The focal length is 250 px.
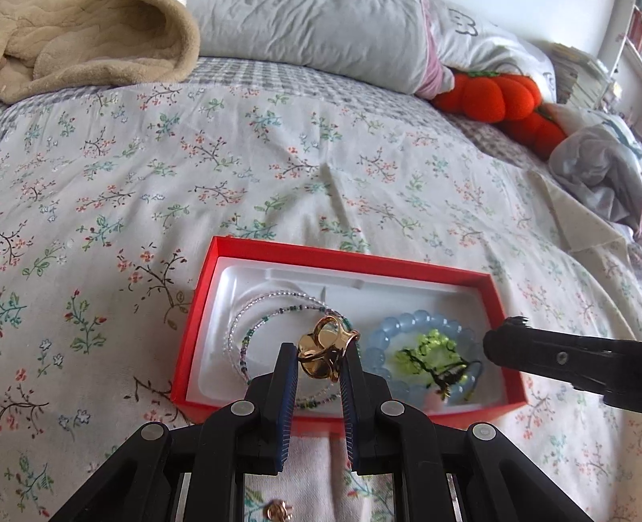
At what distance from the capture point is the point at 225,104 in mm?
329

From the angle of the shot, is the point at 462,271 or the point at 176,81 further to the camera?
the point at 176,81

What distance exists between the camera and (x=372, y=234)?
26.0 cm

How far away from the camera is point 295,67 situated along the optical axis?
1.802ft

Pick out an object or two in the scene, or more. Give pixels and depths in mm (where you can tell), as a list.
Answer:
- red box [192, 333]: 124 mm
- gold ring [325, 351]

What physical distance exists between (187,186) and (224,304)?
176 mm

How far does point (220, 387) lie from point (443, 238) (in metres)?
0.252

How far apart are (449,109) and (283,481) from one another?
2.771 feet

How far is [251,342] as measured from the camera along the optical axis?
146 mm

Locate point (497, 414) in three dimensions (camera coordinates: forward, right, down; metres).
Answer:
(0.126, 0.096, 0.079)

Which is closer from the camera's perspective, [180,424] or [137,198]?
[180,424]

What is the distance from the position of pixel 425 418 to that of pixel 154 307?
171 millimetres

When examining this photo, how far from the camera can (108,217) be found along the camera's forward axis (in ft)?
0.667

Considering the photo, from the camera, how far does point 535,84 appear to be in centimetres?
55.8

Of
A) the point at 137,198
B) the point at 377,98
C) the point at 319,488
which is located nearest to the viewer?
the point at 319,488

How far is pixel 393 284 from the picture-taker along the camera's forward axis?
0.572 ft

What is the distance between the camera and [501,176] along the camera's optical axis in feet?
1.400

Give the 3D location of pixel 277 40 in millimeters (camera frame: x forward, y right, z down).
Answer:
(486, -94, -493)
